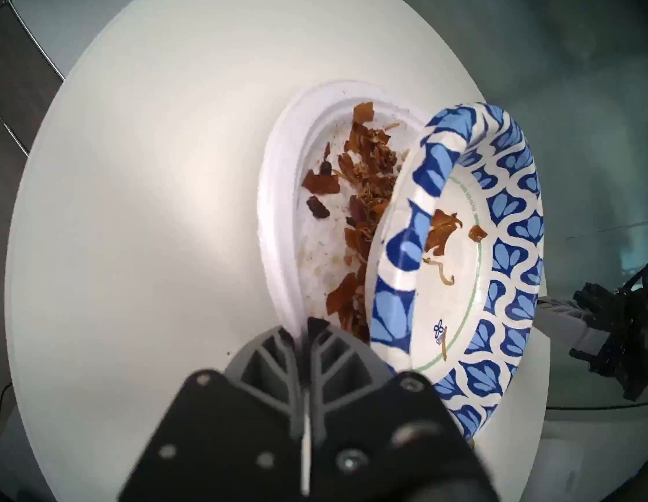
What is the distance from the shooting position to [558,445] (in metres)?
1.217

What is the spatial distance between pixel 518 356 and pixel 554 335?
0.038 m

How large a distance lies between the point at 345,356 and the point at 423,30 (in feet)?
1.759

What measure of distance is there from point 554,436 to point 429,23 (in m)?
2.088

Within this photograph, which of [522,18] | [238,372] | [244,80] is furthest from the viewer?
[522,18]

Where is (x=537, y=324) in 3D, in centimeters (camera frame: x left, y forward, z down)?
(-17.9, 21.8, 6.1)

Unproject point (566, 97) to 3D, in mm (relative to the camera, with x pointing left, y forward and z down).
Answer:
(-605, 580, -378)

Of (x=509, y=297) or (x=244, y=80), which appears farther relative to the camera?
(x=509, y=297)

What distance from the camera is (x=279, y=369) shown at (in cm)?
8.4

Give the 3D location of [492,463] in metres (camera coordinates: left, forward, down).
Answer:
(-0.221, 0.314, 0.274)

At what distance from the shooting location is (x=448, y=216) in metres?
0.226

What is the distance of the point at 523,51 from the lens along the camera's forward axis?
1.871ft

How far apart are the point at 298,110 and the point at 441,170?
0.073 meters

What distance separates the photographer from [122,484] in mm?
88

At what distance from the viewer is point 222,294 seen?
0.438 ft

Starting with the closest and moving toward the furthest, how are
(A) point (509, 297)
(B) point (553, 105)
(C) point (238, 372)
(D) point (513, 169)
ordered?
1. (C) point (238, 372)
2. (D) point (513, 169)
3. (A) point (509, 297)
4. (B) point (553, 105)

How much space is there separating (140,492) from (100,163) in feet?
0.402

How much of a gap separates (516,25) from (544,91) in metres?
0.179

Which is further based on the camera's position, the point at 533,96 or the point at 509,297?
the point at 533,96

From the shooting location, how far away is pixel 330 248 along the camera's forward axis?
15.1cm

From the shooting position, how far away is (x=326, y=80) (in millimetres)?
217

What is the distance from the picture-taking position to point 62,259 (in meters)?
0.091

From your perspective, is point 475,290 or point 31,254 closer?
point 31,254
